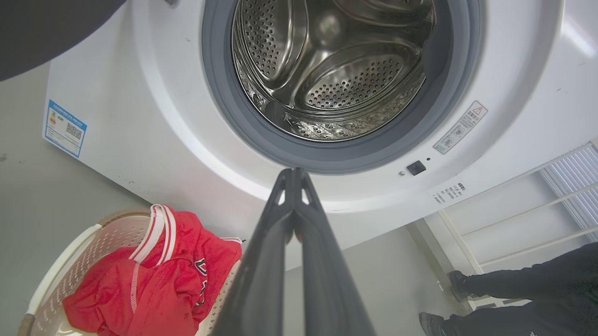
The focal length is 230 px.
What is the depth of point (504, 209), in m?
1.540
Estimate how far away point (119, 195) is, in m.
0.490
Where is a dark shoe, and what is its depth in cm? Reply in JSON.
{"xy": [458, 278], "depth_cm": 154.2}
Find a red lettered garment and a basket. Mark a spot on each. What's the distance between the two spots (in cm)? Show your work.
Red lettered garment: at (146, 294), depth: about 31.3 cm
Basket: at (119, 231), depth: about 36.3 cm
Offset in the image plane: about 10.6 cm
Depth offset = 36.3 - 31.3 = 5.0 cm
Total distance = sqrt(offset in the image plane^2 + depth offset^2) = sqrt(10.6^2 + 5.0^2) = 11.7 cm
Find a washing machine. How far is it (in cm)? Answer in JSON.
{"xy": [418, 97], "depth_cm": 33.2}
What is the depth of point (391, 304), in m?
0.985
